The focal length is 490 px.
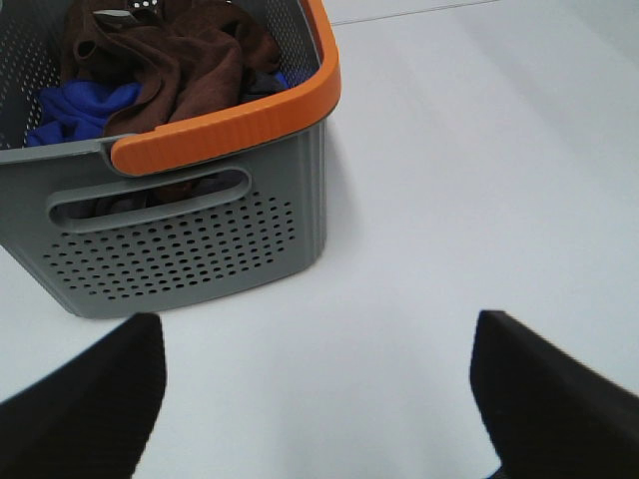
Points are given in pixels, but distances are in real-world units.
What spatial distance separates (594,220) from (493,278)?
0.398 ft

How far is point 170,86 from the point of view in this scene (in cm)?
43.8

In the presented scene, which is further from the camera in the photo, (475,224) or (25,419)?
(475,224)

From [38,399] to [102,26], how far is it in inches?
17.69

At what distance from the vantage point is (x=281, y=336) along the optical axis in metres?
0.392

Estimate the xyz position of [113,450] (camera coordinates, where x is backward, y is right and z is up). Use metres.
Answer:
(-0.093, -0.038, -0.044)

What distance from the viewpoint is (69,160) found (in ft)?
0.872

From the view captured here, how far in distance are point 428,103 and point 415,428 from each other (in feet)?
1.225

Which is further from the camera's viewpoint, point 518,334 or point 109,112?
point 109,112

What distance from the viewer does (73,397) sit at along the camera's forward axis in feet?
0.262

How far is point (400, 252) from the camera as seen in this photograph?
0.441m

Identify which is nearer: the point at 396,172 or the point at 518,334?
the point at 518,334

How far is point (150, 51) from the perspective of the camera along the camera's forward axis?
1.470 feet

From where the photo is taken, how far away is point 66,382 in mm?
85

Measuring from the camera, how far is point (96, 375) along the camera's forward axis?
0.286 ft

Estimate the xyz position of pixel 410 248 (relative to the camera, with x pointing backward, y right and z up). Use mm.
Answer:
(-443, 84, -29)

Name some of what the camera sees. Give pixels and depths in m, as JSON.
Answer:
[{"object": "towel", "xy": [180, 60], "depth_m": 0.476}, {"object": "blue cloth", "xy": [80, 110], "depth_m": 0.450}, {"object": "grey basket", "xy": [200, 248], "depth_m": 0.354}]

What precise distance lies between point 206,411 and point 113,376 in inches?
11.39
